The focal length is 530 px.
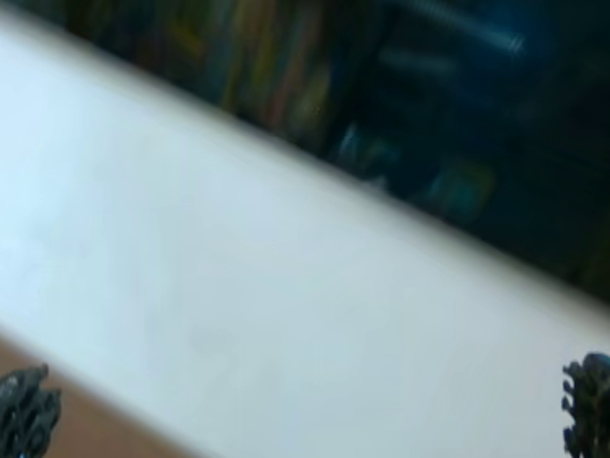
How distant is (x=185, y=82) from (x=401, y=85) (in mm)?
287

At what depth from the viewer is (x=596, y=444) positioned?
88 millimetres

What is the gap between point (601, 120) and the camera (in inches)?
25.72

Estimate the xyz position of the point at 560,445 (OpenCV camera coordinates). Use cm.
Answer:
(29.2, 24.8, 60.8)

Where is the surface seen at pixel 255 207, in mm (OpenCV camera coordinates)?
(-61, -27, 650)

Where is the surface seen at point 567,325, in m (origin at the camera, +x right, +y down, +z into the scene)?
(0.300, 0.110, 0.608)

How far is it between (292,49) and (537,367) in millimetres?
492

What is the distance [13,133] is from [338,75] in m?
0.438

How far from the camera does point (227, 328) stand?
653mm

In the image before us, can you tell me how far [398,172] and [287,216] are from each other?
15.5cm

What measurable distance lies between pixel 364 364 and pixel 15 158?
52.6 centimetres

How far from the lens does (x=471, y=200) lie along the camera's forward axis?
670 millimetres

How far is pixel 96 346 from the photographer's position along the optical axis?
67.4 cm

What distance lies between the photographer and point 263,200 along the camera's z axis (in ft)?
2.128

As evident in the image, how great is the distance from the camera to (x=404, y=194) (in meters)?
0.676

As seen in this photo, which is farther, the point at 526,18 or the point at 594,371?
the point at 526,18

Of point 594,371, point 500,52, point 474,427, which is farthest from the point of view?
point 500,52

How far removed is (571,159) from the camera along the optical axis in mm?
658

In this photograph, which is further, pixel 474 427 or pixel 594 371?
pixel 474 427

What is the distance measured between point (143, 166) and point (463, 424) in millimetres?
500

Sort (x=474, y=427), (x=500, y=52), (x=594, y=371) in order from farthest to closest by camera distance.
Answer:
(x=500, y=52), (x=474, y=427), (x=594, y=371)

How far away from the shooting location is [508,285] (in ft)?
2.026

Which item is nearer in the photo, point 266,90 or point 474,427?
point 474,427
